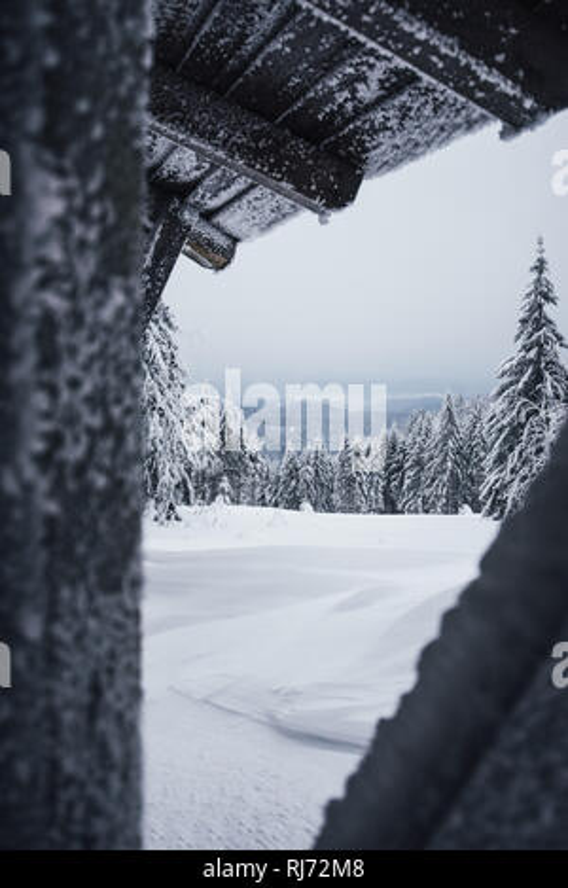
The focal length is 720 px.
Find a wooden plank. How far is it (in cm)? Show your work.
Pixel: (250, 144)
Edges: (152, 93), (353, 199)
Apparent size = sqrt((353 - 152)**2 + (199 - 93)**2) = 227 px
Physical size ~ 81.0 cm
Distance = focal length * physical size / apparent size = 720 * 81.0 / 227 = 256.9 cm
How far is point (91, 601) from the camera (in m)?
1.12
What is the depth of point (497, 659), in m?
1.09
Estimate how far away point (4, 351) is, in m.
1.07
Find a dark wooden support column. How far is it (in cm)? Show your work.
Pixel: (178, 241)
Edges: (144, 320), (197, 213)
Apparent size = sqrt((197 - 144)**2 + (320 - 213)**2) = 119 px
Physical size ~ 54.3 cm
Distance = focal length * physical size / apparent size = 720 * 54.3 / 119 = 328.5 cm
